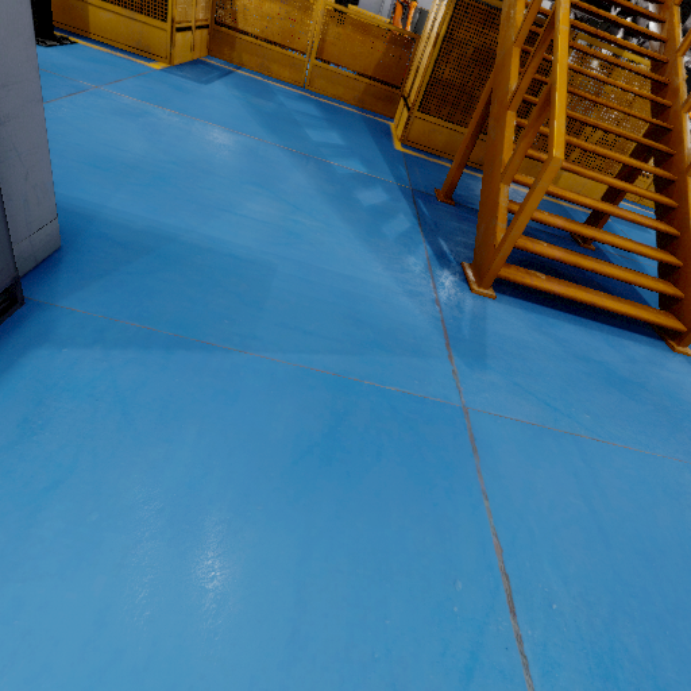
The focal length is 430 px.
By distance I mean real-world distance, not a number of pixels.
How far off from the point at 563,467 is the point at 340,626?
5.25ft

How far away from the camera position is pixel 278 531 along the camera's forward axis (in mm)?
1686

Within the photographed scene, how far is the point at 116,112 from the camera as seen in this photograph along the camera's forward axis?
471 cm

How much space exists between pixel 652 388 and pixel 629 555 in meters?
1.87

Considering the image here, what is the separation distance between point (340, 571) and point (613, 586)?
1.28 m

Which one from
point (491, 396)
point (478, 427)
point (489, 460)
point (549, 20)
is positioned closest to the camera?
point (489, 460)

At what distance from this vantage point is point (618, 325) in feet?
13.9

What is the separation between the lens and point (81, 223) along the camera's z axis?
2.91 metres

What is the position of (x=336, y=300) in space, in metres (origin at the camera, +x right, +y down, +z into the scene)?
(-0.06, -0.32, 3.10)

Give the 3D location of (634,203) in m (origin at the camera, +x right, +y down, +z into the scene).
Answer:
(6.69, -3.29, 10.05)

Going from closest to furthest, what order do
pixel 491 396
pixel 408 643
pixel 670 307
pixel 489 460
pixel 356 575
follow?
pixel 408 643 < pixel 356 575 < pixel 489 460 < pixel 491 396 < pixel 670 307

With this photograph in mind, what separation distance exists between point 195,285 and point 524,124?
378cm

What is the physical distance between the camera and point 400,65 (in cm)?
871

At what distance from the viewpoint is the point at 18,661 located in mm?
1188

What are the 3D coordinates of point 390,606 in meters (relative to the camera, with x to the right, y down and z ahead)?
(0.17, 0.97, 1.59)

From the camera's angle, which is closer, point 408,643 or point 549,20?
point 408,643

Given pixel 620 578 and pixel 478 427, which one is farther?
pixel 478 427

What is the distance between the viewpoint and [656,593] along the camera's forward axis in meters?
1.98

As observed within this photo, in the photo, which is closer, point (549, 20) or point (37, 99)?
point (37, 99)

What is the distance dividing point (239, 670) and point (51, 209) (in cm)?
250

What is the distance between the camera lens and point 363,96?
9051mm

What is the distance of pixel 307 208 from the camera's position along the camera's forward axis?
421 centimetres

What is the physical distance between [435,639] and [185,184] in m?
3.81
